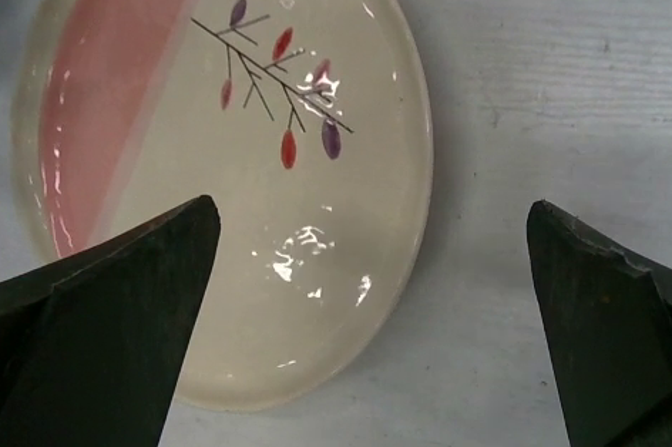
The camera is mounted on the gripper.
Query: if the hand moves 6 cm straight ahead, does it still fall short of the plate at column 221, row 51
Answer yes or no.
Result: yes
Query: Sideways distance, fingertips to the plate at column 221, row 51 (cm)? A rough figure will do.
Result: 7 cm to the left
